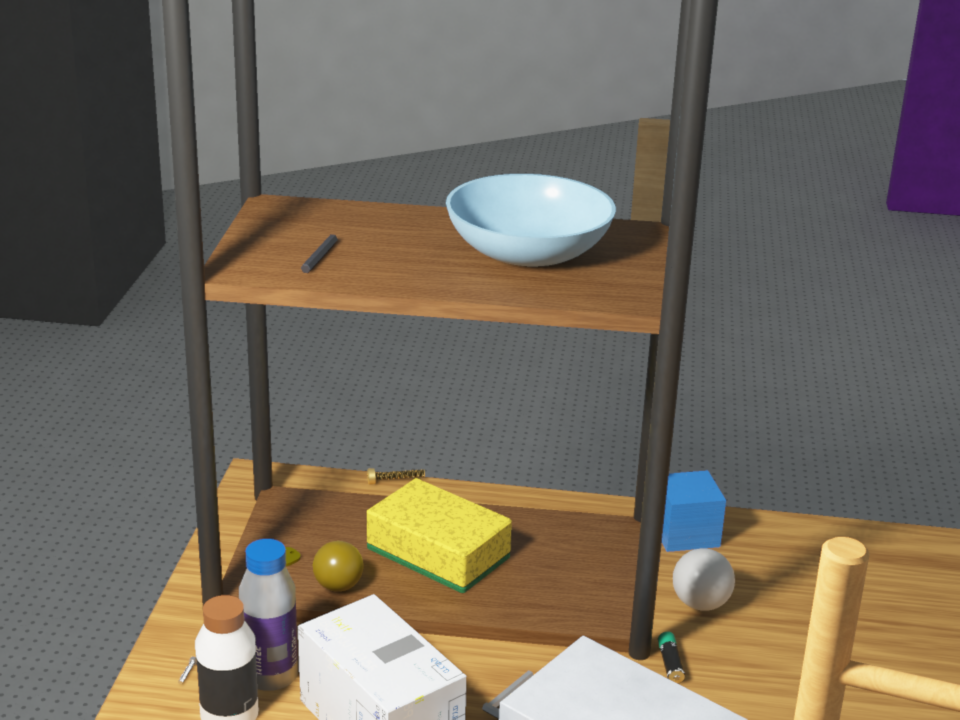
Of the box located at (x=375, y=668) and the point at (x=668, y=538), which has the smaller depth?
Comparing how far the box located at (x=375, y=668) and the point at (x=668, y=538) are from the camera, the nearer is the box located at (x=375, y=668).
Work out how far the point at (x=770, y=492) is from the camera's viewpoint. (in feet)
The z-distance from the camera to the point at (x=770, y=492) is 10.1 feet.
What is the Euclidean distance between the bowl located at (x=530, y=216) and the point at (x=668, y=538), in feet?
The Euclidean distance from the bowl located at (x=530, y=216) to the point at (x=668, y=538) measures 1.1 feet.
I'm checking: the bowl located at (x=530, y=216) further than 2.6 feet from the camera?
Yes.
